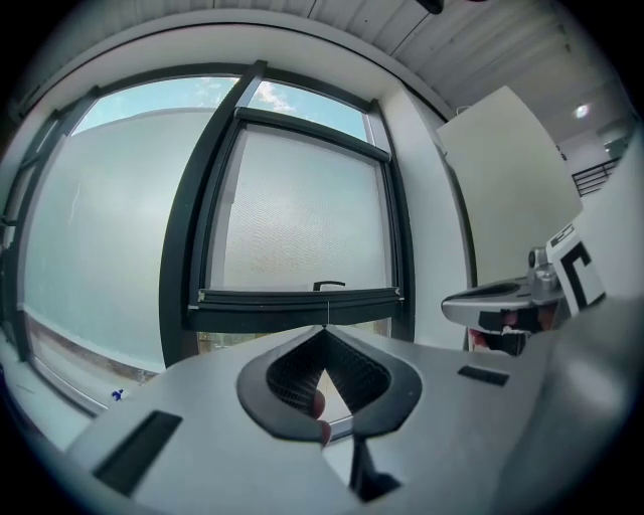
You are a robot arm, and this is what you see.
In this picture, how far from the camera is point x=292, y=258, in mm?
577 mm.

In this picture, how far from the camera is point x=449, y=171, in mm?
511 mm.

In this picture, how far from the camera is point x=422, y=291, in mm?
623 mm.

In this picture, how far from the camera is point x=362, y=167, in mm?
807 mm.

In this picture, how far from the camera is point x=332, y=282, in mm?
588 mm.

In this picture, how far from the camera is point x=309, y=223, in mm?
625 mm.

